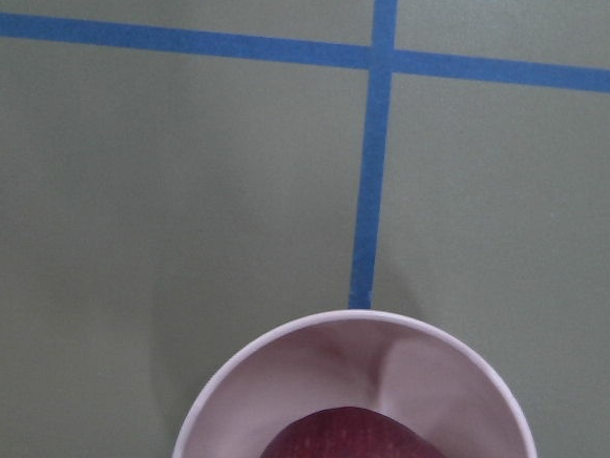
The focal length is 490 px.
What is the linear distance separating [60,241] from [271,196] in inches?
3.61

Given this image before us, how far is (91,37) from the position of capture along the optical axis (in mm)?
208

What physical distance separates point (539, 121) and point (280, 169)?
0.113 meters

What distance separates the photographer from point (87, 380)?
0.211m

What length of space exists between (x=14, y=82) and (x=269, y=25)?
0.363 feet

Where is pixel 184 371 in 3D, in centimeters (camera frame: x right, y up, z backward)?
(-5.2, -6.1, -21.1)

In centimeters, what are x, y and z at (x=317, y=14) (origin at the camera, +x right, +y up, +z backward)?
(0.5, 9.1, -20.8)

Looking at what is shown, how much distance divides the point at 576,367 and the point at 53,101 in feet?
0.832

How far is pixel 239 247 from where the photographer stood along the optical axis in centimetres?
21.0

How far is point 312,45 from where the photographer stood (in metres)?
0.208

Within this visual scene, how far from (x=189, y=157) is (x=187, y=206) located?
0.069 feet

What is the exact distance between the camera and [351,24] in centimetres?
20.8

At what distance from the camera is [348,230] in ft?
0.688

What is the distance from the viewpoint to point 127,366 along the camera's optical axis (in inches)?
8.30

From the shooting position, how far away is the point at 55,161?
0.686 feet

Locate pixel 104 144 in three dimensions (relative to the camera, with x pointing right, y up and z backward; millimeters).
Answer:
(-85, 36, -209)

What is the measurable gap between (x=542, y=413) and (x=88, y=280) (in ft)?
0.674

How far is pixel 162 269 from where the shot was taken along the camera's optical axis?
8.27 inches
